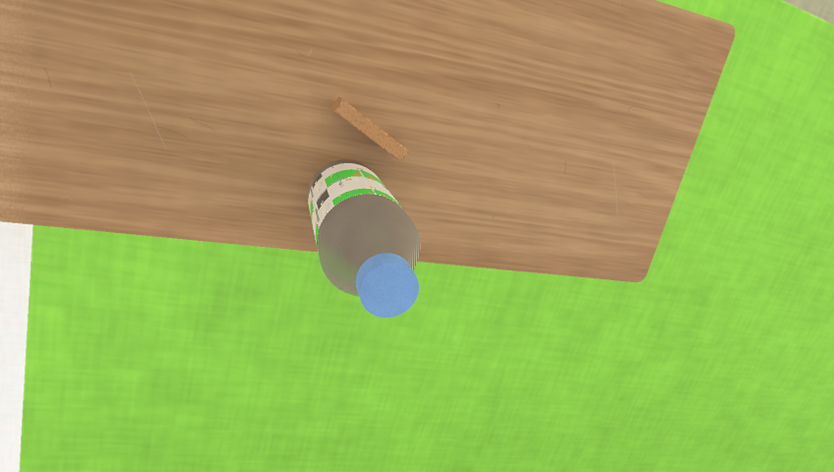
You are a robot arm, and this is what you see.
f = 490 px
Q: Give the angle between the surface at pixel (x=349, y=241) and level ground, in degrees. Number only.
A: 64
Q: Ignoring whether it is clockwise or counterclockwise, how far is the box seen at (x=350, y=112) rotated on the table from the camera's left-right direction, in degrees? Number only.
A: 39
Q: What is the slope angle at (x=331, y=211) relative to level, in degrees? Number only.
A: 90
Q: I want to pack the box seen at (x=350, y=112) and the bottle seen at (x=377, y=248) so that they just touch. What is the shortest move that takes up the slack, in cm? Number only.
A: 2
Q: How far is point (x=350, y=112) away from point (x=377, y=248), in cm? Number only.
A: 14
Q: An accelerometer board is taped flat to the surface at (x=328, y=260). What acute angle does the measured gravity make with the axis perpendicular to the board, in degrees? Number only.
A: 64
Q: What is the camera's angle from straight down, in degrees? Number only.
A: 25
